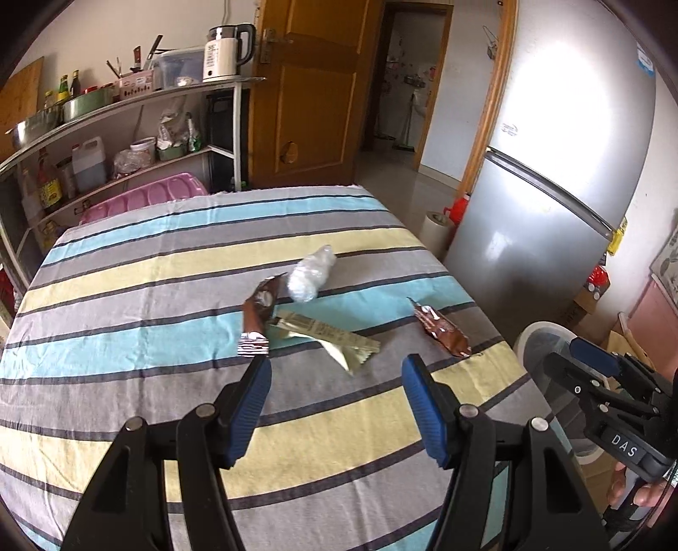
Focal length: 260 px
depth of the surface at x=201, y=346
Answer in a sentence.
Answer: It's 18.4 centimetres away.
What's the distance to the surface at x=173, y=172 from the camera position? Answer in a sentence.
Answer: Its depth is about 96.3 centimetres.
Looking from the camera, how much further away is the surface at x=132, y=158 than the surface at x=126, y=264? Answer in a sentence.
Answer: The surface at x=132, y=158 sits 50.3 centimetres further back.
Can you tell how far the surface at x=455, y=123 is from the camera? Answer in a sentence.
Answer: The depth is 186.0 centimetres.
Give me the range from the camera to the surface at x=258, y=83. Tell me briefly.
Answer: Maybe 81.4 centimetres.
